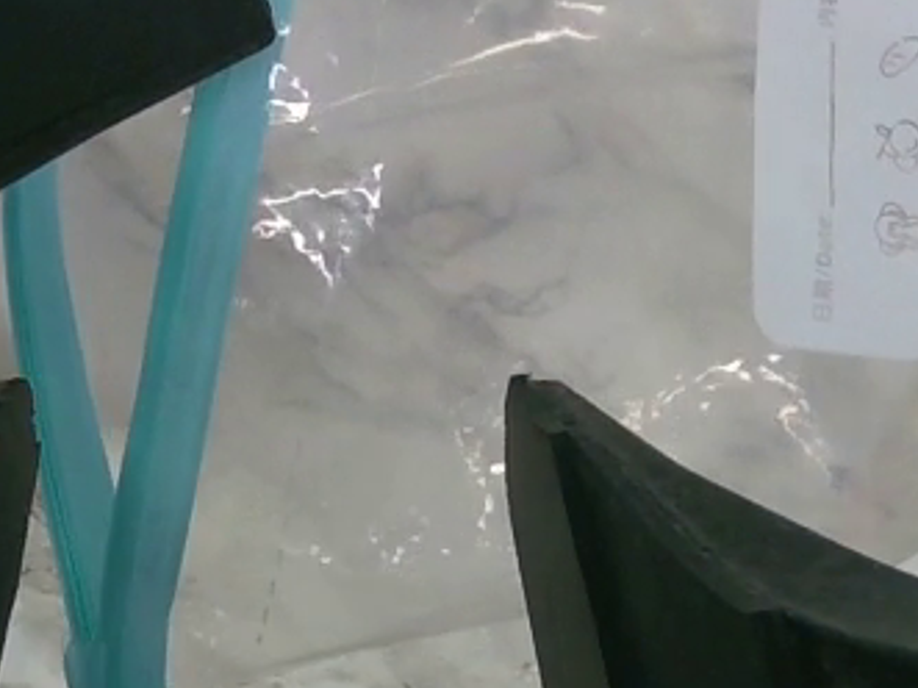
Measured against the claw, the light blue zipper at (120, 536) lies left.
